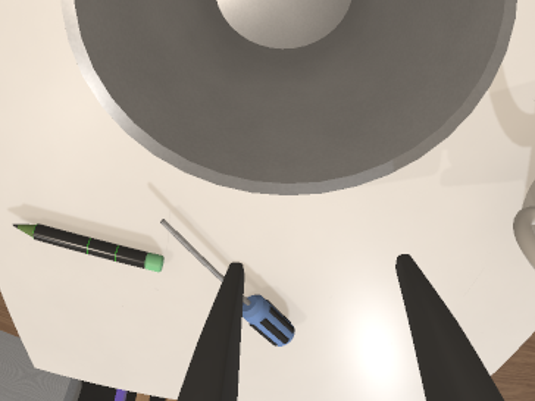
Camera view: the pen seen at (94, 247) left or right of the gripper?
Left for the pen seen at (94, 247).

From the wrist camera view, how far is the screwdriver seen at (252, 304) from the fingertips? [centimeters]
It's 8.4 cm.

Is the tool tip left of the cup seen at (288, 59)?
no

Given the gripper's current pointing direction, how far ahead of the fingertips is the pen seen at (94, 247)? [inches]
The pen seen at (94, 247): 1.6 in.

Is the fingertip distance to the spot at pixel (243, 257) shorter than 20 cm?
yes

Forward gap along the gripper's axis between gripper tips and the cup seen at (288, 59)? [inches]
1.2 in forward.

